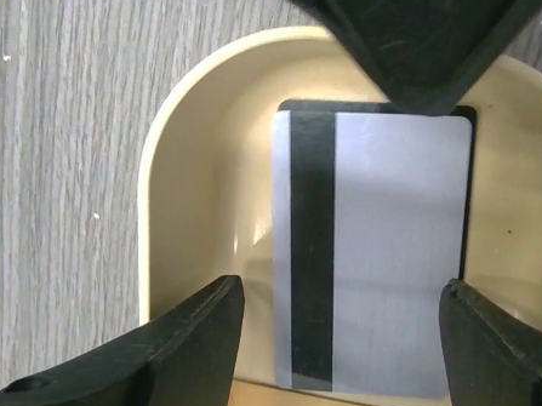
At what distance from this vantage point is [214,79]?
134 millimetres

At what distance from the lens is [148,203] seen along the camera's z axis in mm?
136

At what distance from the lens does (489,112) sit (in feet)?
0.440

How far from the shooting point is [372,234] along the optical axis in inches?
5.72

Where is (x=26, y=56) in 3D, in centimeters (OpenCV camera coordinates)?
(-7.1, -4.3, 16.9)

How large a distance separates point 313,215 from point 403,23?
0.255ft

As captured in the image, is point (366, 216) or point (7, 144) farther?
point (7, 144)

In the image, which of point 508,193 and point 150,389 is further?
point 508,193

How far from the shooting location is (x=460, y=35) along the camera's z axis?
0.242ft

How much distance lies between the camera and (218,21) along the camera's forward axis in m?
0.151

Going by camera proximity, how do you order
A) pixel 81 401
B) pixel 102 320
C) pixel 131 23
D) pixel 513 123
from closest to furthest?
pixel 81 401, pixel 513 123, pixel 131 23, pixel 102 320

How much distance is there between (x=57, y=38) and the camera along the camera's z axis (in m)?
0.165

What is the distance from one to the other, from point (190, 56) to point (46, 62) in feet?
0.148

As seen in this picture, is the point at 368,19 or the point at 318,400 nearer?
the point at 368,19

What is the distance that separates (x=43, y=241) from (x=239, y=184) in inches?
2.85

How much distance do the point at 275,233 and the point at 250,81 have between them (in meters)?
0.043

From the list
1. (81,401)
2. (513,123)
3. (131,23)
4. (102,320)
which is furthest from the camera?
(102,320)

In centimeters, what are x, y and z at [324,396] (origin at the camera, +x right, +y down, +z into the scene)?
(1.7, 6.2, 16.3)

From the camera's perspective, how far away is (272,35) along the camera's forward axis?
0.125 metres

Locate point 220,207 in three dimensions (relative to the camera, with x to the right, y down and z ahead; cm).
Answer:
(-1.4, 0.2, 15.7)

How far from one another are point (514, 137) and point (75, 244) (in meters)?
0.139

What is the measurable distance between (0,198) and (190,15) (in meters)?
0.087

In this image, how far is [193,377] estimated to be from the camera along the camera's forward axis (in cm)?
10.6
